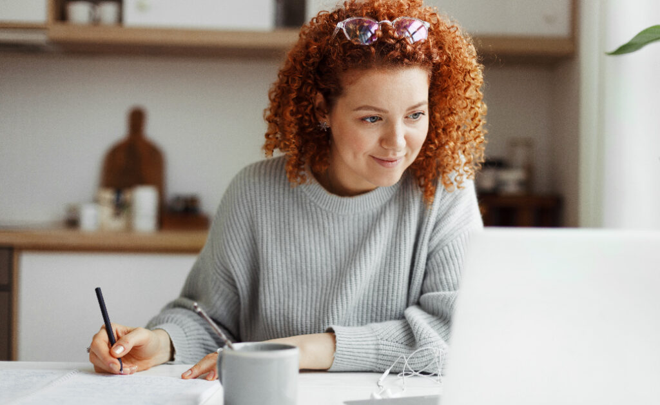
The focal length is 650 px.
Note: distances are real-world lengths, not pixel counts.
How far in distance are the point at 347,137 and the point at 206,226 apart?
1739 millimetres

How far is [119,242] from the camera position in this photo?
238cm

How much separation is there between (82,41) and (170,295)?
1.05 meters

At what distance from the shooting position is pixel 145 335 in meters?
0.94

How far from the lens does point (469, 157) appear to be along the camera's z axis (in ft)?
4.10

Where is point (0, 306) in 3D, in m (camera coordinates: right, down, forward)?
(-1.21, 0.38, 2.38)

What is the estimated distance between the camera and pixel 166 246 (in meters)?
2.38

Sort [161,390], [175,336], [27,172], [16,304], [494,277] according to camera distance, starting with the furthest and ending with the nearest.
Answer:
[27,172] → [16,304] → [175,336] → [161,390] → [494,277]

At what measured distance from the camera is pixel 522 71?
2.92m

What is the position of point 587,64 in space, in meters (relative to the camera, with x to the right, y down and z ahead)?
(0.90, -0.48, 2.27)

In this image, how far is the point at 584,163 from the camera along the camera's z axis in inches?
88.5

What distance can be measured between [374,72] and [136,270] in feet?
5.33

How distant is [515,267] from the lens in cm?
50

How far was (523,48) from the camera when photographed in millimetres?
2572

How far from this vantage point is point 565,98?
273 centimetres

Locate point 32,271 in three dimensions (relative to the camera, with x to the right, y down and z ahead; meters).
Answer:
(-1.09, 0.25, 2.38)

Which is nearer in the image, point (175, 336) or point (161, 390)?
point (161, 390)

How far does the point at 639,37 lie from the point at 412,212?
521 millimetres

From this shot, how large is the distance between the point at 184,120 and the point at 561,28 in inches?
64.8

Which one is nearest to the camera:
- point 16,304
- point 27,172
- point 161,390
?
point 161,390

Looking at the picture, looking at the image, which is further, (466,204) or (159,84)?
(159,84)

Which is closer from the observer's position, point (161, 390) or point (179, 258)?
point (161, 390)

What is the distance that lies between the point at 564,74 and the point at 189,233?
66.5 inches
